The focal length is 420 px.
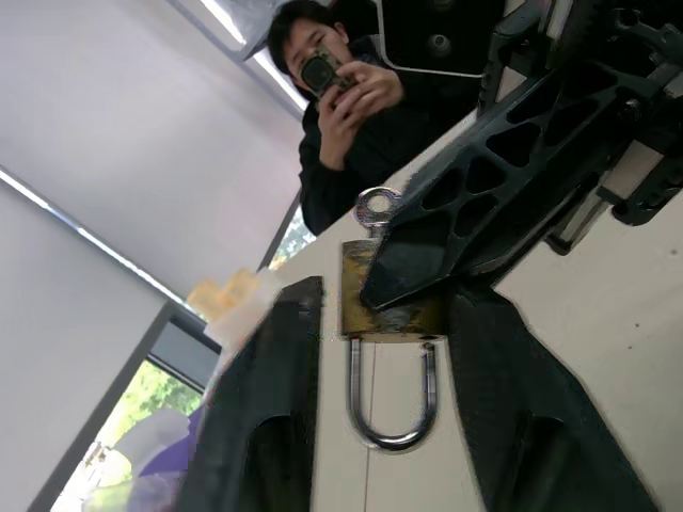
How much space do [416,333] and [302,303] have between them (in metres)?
0.028

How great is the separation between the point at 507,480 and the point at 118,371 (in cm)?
97.1

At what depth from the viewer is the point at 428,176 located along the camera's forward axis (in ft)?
0.308

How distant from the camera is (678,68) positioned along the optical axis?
3.42 inches

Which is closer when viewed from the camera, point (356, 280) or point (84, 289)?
point (356, 280)

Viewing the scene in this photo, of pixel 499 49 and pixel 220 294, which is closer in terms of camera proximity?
pixel 499 49

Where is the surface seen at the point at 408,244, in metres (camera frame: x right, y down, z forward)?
(0.015, -0.003, 0.093)

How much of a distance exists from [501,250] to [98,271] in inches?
40.35

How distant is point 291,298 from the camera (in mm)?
86

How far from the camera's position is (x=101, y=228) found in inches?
38.20

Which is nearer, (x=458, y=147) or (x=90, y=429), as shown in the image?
(x=458, y=147)

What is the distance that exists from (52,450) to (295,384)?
89.4cm

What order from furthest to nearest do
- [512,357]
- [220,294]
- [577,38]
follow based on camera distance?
[220,294] → [577,38] → [512,357]

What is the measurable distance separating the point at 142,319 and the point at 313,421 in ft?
3.338

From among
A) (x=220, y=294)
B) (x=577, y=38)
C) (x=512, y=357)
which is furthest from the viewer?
(x=220, y=294)

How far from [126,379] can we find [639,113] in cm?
99.1

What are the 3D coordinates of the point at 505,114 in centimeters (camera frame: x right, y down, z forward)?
(3.7, -3.2, 9.4)

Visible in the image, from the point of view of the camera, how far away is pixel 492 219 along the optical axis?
85mm

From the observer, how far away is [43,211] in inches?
35.60

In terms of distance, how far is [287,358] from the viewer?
0.069 metres

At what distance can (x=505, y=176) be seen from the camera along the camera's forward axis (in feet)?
0.287

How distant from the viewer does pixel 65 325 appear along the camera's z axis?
846 millimetres

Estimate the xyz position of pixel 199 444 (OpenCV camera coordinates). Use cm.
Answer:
(-2.1, 2.7, 6.1)
